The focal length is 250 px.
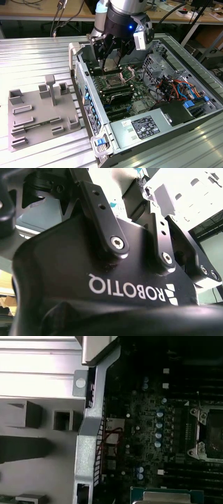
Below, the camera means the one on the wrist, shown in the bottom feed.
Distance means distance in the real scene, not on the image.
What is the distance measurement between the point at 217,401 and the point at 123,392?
12.3 cm

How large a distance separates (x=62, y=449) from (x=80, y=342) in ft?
0.58

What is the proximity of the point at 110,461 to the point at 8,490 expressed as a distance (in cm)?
16.7

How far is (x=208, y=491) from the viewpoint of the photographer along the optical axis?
12.19 inches

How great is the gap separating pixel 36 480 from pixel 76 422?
0.11 m

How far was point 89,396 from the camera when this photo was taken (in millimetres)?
215

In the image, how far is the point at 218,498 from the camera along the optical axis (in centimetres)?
30.8

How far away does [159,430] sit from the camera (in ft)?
1.07

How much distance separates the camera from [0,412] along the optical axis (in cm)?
37.2

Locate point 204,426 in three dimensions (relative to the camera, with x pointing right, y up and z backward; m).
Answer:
(0.120, -0.008, -0.319)

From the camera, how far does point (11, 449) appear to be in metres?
0.26

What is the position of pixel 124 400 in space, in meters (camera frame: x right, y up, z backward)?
(0.018, 0.026, -0.337)

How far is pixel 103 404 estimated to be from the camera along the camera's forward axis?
8.39 inches

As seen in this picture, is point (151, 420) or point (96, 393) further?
point (151, 420)

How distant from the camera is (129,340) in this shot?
9.40 inches

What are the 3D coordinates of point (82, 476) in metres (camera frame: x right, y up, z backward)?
(-0.023, -0.045, -0.193)

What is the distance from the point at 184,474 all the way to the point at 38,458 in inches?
7.84

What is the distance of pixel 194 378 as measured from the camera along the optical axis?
0.32 meters

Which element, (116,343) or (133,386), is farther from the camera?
(133,386)

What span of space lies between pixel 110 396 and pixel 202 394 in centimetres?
12.1
